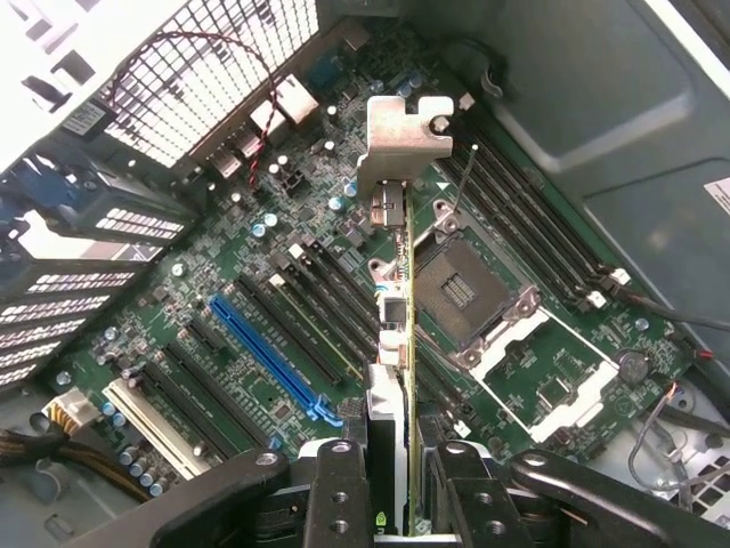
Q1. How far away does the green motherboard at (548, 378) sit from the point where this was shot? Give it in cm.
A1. 29.1

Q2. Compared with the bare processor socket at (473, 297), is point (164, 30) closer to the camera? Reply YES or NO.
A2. YES.

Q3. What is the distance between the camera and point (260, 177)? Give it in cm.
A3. 28.0

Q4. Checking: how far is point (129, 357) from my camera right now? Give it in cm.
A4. 28.3

